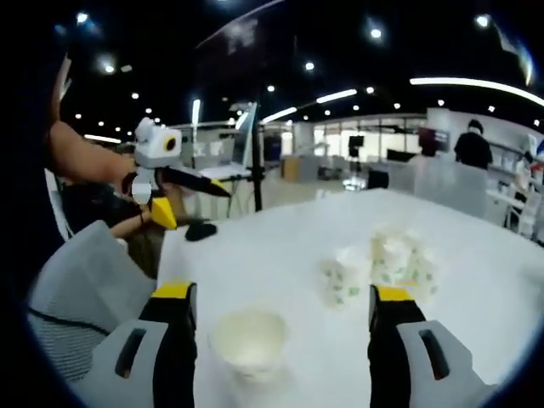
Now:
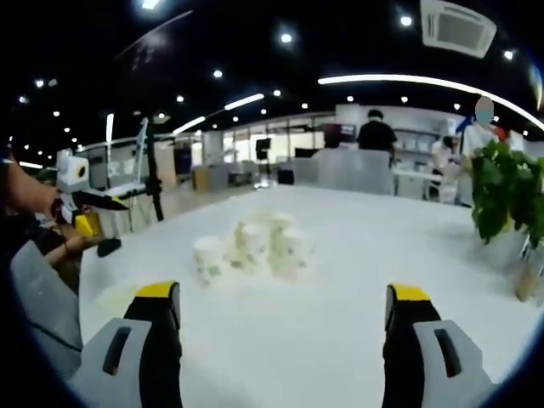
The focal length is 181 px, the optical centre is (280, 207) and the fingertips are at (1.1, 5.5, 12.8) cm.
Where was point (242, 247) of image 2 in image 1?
[379, 265]
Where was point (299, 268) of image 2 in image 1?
[429, 294]
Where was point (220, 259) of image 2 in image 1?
[362, 279]
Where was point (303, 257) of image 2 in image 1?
[437, 284]
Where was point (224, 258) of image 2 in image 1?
[367, 278]
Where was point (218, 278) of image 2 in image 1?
[354, 298]
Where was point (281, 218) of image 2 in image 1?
[412, 235]
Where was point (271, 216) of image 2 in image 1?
[404, 232]
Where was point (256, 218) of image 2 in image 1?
[389, 231]
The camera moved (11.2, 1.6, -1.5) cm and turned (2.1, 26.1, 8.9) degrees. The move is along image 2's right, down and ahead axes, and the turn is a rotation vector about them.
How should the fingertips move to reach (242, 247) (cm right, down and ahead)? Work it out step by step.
In image 1: (379, 265)
Lens distortion: too large to triangulate
Depth ~ 30.1 cm
Right of the camera ~ -6.5 cm
Down from the camera ~ 7.0 cm
Offset = (right, down, depth) - fingertips = (-6.5, 7.0, 30.1) - (1.1, 5.5, 12.8) = (-7.6, 1.5, 17.3) cm
Between the fingers? no
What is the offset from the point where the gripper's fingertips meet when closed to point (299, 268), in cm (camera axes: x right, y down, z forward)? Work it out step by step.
In image 1: (429, 294)
Lens distortion: too large to triangulate
Depth ~ 27.6 cm
Right of the camera ~ 3.1 cm
Down from the camera ~ 9.8 cm
Offset = (right, down, depth) - fingertips = (3.1, 9.8, 27.6) - (1.1, 5.5, 12.8) = (2.0, 4.3, 14.8) cm
Between the fingers? no
